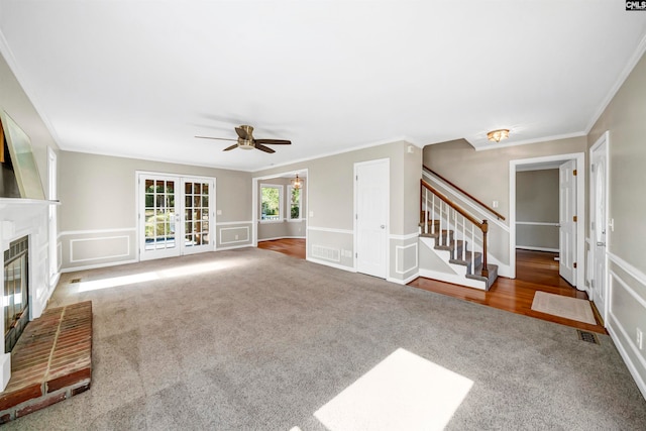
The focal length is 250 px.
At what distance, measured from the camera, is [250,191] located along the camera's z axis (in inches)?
310

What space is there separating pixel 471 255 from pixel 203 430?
4.36 m

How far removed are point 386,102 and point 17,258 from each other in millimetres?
3935

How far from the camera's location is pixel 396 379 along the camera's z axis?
6.20ft

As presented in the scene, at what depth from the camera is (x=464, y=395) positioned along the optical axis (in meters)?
1.72

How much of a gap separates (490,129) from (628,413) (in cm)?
334

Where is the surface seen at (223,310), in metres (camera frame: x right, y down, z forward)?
(-1.24, 1.18, 3.11)

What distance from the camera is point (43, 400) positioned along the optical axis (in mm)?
1619

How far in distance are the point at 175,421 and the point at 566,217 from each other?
5.84m

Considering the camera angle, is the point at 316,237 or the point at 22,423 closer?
the point at 22,423

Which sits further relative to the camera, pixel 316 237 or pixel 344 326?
pixel 316 237

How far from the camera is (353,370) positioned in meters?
1.98

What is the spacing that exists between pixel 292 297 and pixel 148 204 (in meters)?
4.62

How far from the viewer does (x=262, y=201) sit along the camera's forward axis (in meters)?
9.34

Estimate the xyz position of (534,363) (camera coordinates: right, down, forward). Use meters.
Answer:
(1.74, 1.22, 2.05)

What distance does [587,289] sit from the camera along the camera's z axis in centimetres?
361

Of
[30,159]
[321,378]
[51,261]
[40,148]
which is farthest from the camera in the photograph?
[51,261]

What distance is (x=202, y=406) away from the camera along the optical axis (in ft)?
5.32

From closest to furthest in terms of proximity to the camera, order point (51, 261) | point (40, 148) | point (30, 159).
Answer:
1. point (30, 159)
2. point (40, 148)
3. point (51, 261)

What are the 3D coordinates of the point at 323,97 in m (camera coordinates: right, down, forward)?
(0.01, -1.28, 2.70)

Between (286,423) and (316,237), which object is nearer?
(286,423)

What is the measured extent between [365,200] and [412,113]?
1895 mm

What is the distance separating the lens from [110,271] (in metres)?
4.98
